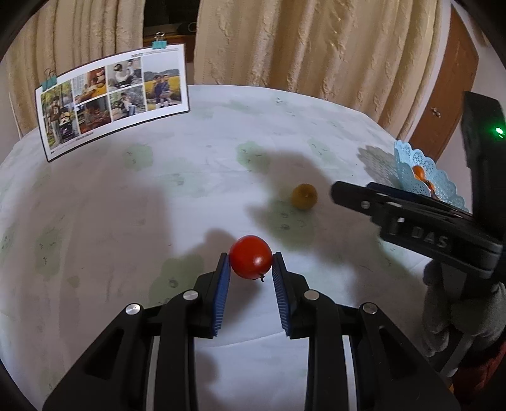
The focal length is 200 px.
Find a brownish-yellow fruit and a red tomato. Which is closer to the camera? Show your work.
Brownish-yellow fruit: at (303, 195), depth ≈ 18.6 cm
Red tomato: at (250, 256), depth ≈ 11.1 cm
Compare the depths: 11.1 < 18.6
Closer to the camera: red tomato
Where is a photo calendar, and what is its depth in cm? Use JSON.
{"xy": [114, 97], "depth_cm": 22.6}
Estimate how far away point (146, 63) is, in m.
0.23
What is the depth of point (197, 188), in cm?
19.5
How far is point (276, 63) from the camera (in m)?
0.57
